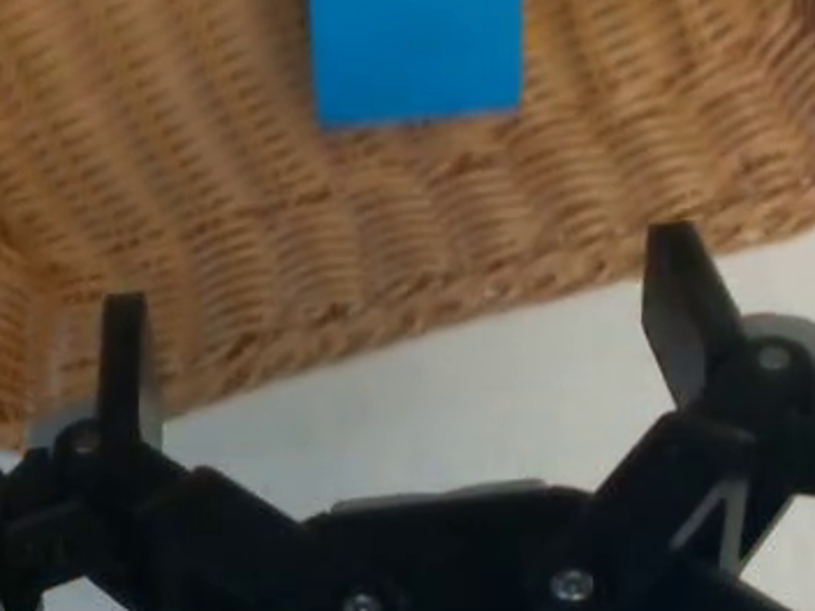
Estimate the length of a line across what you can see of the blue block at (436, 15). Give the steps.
Real size ≈ 4.9 cm
Edge pixels: (311, 15), (522, 15)
Size in pixels = 522 − 311 = 211 px
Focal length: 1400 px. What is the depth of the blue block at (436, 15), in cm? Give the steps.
Depth = focal length × real size ÷ size in pixels = 1400 × 4.9 ÷ 211 = 32.5 cm
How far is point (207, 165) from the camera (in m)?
0.417
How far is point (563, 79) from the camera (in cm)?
39.9
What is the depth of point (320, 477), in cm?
50.1
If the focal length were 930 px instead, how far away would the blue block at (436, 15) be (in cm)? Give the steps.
Depth = focal length × real size ÷ size in pixels = 930 × 4.9 ÷ 211 = 21.6 cm
